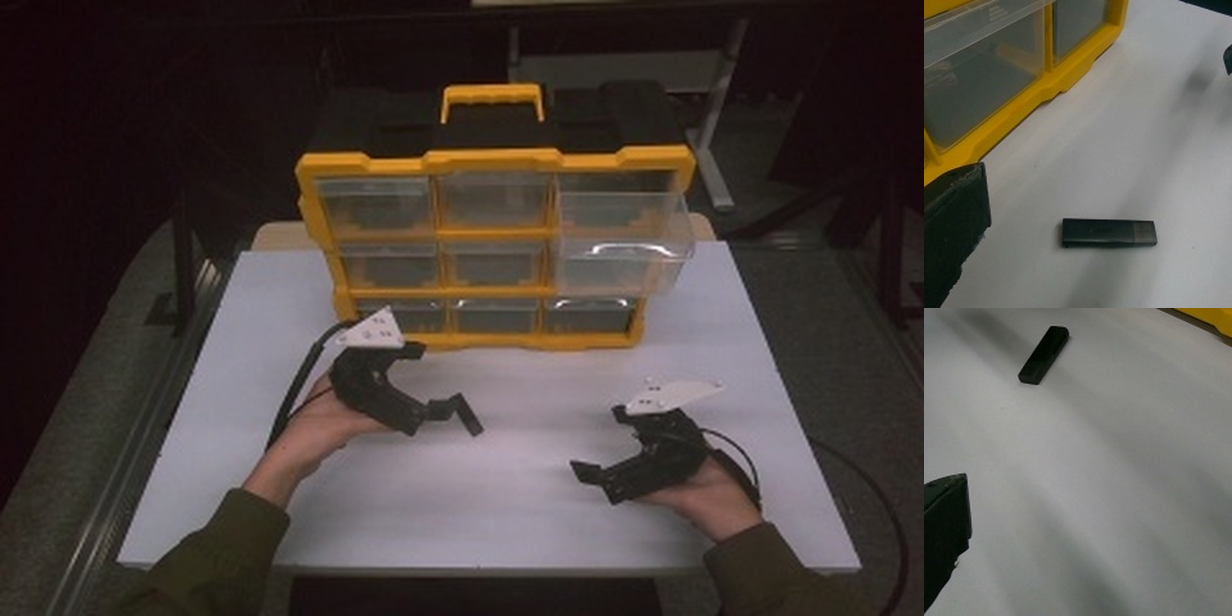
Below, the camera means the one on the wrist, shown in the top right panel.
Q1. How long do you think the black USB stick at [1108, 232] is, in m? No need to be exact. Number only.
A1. 0.06

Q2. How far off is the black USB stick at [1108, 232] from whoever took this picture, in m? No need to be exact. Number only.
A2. 0.18

